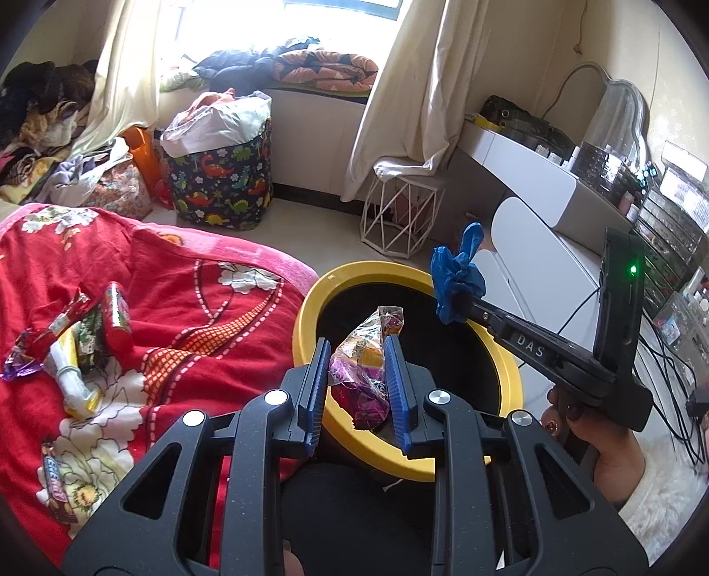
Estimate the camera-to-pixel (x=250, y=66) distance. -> 971 mm.
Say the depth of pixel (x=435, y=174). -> 1111 mm.
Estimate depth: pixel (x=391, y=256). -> 1326 mm.
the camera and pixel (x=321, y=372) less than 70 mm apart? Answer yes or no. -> No.
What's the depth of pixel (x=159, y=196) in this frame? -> 1220 mm.
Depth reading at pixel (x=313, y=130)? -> 1239 mm.
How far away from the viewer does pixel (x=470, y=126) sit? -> 1005 mm.
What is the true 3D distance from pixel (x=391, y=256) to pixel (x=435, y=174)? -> 452 mm.
